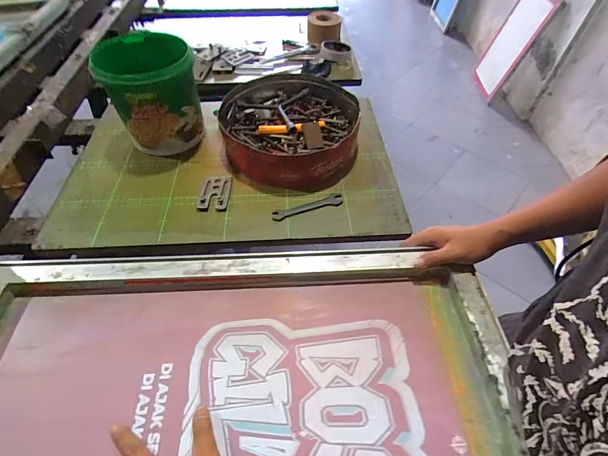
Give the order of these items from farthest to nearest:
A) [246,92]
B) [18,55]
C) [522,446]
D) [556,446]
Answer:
[18,55]
[246,92]
[522,446]
[556,446]

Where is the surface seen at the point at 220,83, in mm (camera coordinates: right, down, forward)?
(-208, -360, 826)

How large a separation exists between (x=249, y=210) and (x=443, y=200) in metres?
1.542

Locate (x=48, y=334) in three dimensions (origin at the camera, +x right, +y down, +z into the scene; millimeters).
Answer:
(-325, 136, 422)

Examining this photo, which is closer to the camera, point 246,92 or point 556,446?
point 556,446

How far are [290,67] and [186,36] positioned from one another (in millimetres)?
511

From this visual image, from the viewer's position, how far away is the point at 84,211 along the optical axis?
557 mm

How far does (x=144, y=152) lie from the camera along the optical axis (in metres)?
0.640

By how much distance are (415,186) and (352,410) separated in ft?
5.220

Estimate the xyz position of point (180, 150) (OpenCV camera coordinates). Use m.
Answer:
(-0.240, -0.152, 0.645)

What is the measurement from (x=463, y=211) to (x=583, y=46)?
99.9 cm

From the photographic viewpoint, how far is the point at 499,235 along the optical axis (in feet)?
1.437

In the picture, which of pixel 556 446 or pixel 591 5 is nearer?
pixel 556 446

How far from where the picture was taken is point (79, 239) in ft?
1.712

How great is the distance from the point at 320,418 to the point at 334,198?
1.107 ft

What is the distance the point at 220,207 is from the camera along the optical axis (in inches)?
22.02

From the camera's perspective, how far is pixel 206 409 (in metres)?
0.372

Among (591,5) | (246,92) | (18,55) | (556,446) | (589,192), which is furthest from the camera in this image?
(591,5)

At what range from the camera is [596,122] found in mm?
1683

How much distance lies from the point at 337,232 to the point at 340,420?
26.6cm

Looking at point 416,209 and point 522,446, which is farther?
point 416,209

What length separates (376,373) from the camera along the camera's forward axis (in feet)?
1.306

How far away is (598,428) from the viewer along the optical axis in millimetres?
239
